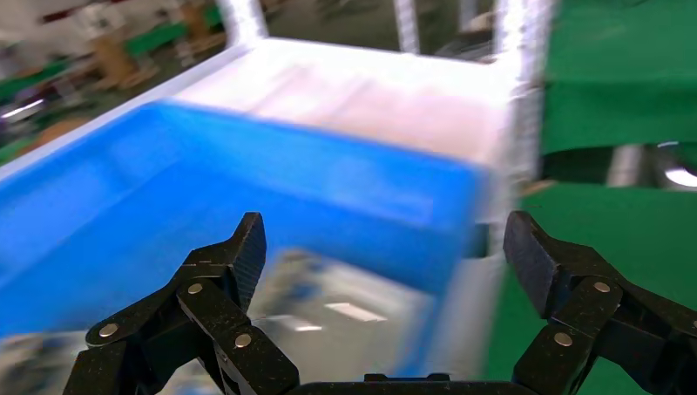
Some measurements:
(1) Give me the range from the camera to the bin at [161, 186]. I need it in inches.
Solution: 19.8 in.
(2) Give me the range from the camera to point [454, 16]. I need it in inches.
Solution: 151.6 in.
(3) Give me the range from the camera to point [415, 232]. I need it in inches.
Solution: 15.4 in.
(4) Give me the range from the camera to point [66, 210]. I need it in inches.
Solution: 17.2 in.
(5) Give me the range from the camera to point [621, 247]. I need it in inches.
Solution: 31.1 in.
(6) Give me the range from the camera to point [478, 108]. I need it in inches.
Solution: 22.7 in.
